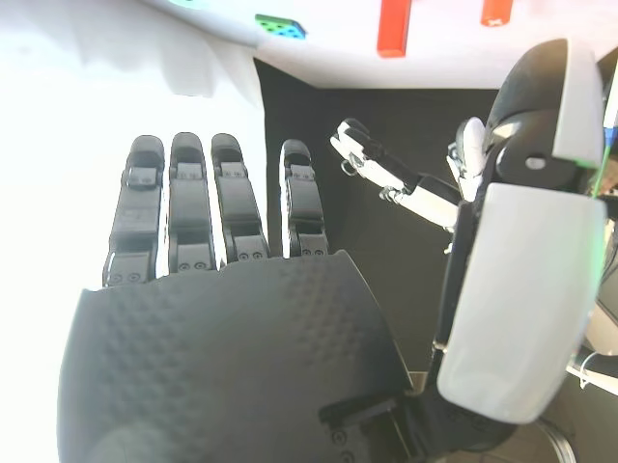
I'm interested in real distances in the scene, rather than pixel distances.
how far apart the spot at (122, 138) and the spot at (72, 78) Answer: 0.087 m
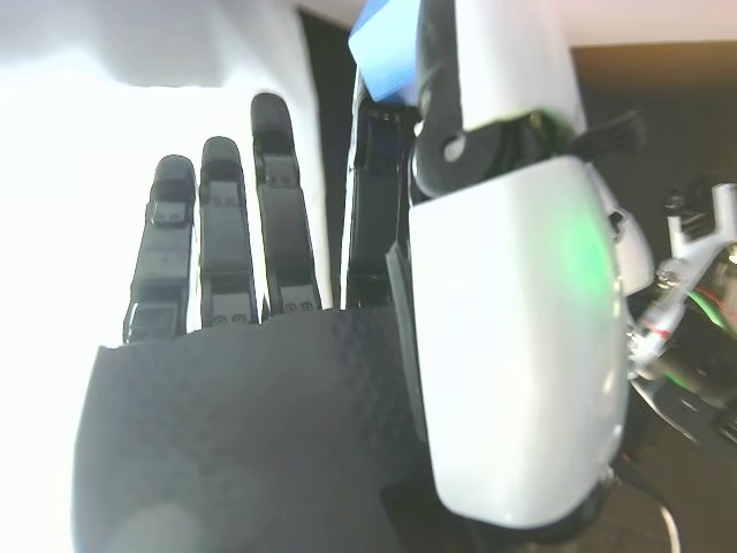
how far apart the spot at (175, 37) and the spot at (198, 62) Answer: 0.027 m
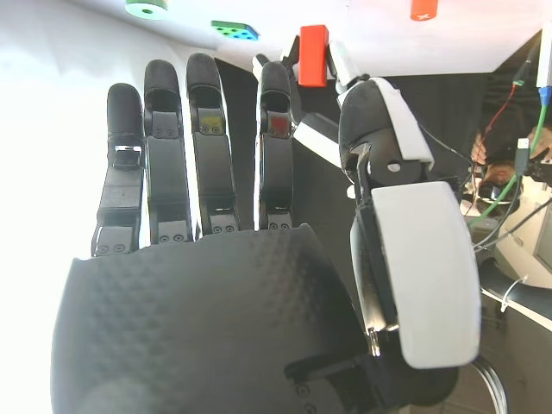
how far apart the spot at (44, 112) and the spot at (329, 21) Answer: 0.470 m
